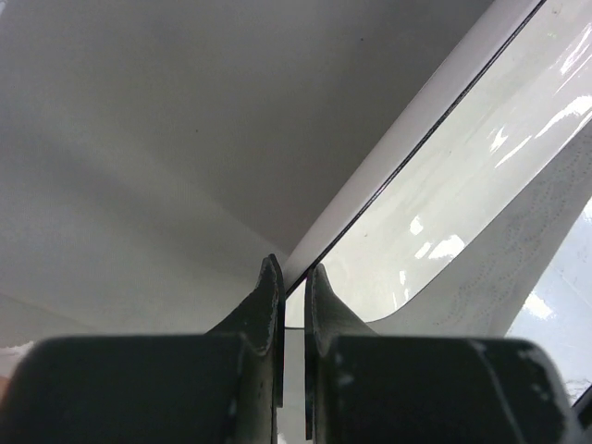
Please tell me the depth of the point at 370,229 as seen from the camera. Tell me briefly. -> Measured from the camera, the point at 370,229 is 0.193 m away.
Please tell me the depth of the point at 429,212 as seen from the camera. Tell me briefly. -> Measured from the camera, the point at 429,212 is 0.207 m away.
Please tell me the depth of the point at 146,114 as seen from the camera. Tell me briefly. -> Measured from the camera, the point at 146,114 is 0.198 m away.
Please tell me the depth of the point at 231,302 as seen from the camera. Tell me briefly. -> Measured from the camera, the point at 231,302 is 0.238 m away.
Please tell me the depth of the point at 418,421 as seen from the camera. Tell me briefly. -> Measured from the camera, the point at 418,421 is 0.029 m away.
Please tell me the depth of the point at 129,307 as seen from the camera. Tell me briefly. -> Measured from the camera, the point at 129,307 is 0.223 m away.
